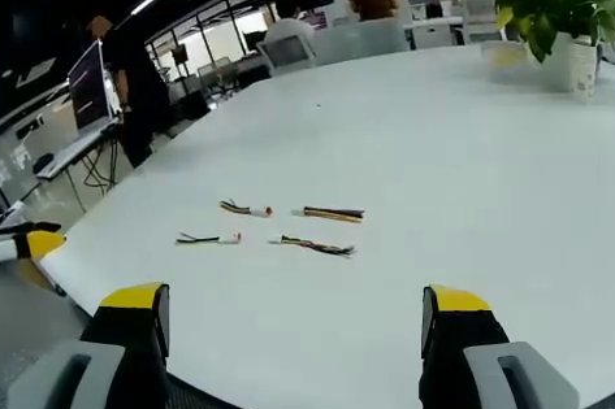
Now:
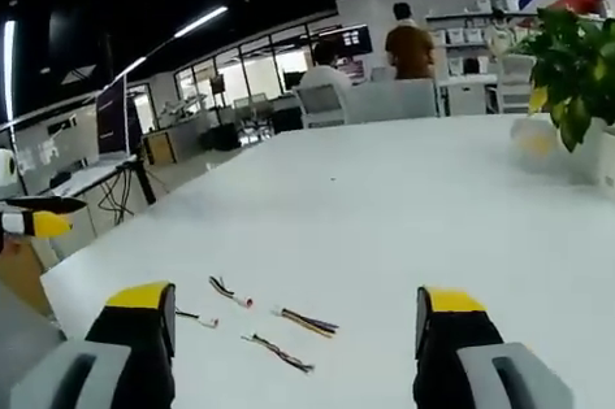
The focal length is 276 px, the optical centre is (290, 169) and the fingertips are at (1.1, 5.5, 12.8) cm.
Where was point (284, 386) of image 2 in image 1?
[324, 275]
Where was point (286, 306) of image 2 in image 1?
[307, 205]
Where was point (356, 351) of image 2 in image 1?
[389, 229]
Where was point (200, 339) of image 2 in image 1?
[224, 256]
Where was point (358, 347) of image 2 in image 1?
[391, 227]
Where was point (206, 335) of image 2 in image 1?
[229, 251]
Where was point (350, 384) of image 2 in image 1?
[394, 259]
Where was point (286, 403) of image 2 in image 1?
[335, 290]
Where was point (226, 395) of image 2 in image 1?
[269, 300]
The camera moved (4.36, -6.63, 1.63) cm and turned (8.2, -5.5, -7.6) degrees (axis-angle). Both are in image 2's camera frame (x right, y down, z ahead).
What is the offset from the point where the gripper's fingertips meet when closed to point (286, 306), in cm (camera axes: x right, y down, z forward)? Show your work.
Same point in image 1: (307, 205)
Lens distortion: too large to triangulate
Depth ≈ 29.1 cm
Right of the camera ≈ -0.4 cm
Down from the camera ≈ 15.8 cm
From the fingertips = (right, down, depth) - fingertips = (-0.4, 15.8, 29.1) - (1.1, 5.5, 12.8) = (-1.5, 10.3, 16.3) cm
Would closing now pinch that exact spot? no
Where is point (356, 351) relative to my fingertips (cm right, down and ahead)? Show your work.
Same point in image 1: (389, 229)
Lens distortion: too large to triangulate
Depth ≈ 21.0 cm
Right of the camera ≈ 6.2 cm
Down from the camera ≈ 16.9 cm
From the fingertips = (right, down, depth) - fingertips = (6.2, 16.9, 21.0) - (1.1, 5.5, 12.8) = (5.1, 11.4, 8.2) cm
Would closing now pinch that exact spot? no
